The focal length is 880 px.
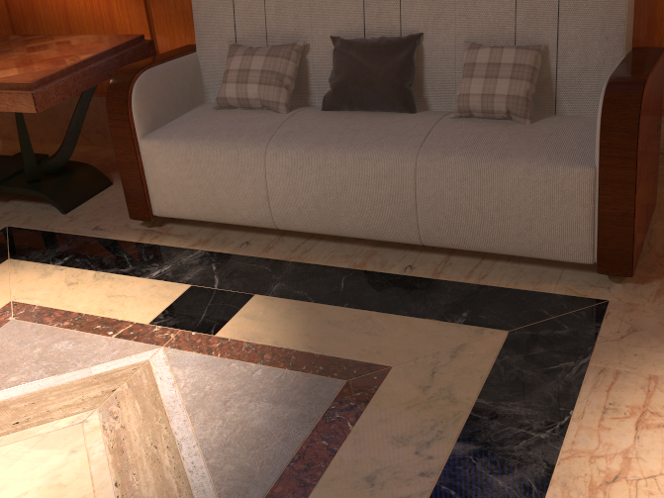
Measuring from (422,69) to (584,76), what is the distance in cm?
53

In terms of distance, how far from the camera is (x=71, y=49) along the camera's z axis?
3439 mm

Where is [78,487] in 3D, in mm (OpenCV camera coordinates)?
(-583, 548, 2026)

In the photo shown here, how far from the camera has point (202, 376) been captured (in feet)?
7.79

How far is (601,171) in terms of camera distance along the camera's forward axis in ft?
7.92

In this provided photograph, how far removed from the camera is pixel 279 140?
2.89m

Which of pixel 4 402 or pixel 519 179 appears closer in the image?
pixel 4 402

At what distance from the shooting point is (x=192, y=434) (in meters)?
2.16

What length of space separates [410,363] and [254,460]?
512mm

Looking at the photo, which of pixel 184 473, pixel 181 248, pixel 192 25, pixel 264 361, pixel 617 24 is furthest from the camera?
pixel 192 25

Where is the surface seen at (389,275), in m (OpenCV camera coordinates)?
(0.18, 0.08, 2.76)

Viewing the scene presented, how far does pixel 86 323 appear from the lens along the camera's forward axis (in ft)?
8.85

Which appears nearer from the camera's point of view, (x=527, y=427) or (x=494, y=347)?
(x=527, y=427)

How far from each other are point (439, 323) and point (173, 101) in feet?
4.58

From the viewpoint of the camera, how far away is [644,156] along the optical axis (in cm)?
247

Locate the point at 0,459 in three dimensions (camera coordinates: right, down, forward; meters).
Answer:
(-0.81, 0.51, 2.15)

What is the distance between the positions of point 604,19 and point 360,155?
85cm

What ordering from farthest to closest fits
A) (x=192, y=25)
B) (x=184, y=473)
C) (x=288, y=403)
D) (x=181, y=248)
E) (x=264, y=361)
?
1. (x=192, y=25)
2. (x=181, y=248)
3. (x=264, y=361)
4. (x=288, y=403)
5. (x=184, y=473)

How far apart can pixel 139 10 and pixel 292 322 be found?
1831mm

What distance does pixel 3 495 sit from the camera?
2028 millimetres

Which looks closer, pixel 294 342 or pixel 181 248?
pixel 294 342

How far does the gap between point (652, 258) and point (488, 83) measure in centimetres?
73

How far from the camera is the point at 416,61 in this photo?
294cm
